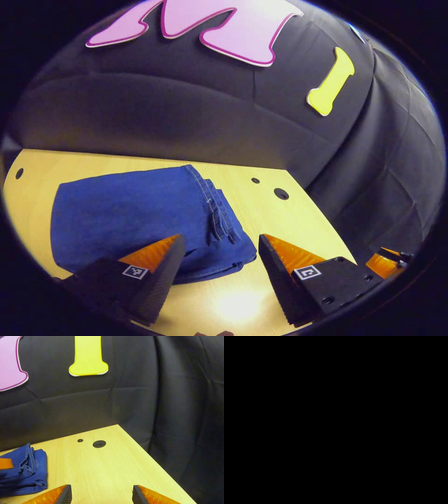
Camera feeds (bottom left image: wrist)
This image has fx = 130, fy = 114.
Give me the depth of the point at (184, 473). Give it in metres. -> That's 0.590 metres.
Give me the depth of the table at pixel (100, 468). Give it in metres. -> That's 0.349 metres.
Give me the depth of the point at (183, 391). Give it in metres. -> That's 0.509 metres.
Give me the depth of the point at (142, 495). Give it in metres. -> That's 0.104 metres.
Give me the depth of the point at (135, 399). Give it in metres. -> That's 0.598 metres.
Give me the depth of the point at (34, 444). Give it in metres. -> That's 0.500 metres.
